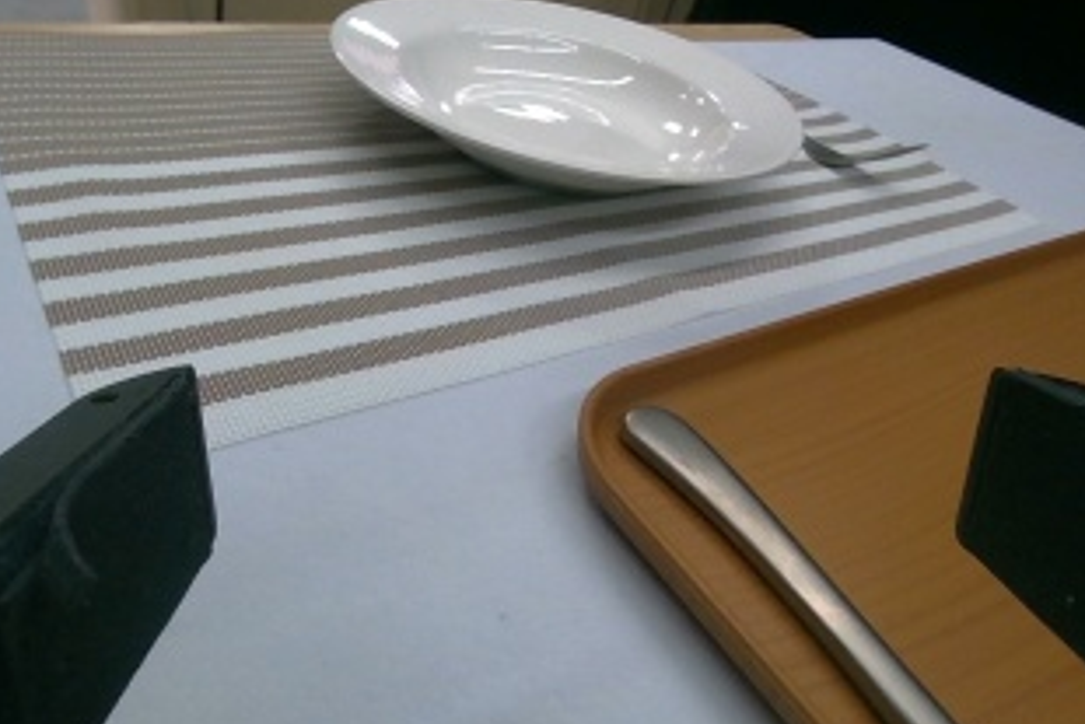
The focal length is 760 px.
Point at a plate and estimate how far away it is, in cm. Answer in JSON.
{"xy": [568, 85], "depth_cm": 40.1}
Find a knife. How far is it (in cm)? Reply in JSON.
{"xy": [792, 592], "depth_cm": 17.1}
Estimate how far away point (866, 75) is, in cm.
58.0
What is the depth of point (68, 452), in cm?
6.8
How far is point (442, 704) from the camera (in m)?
0.15
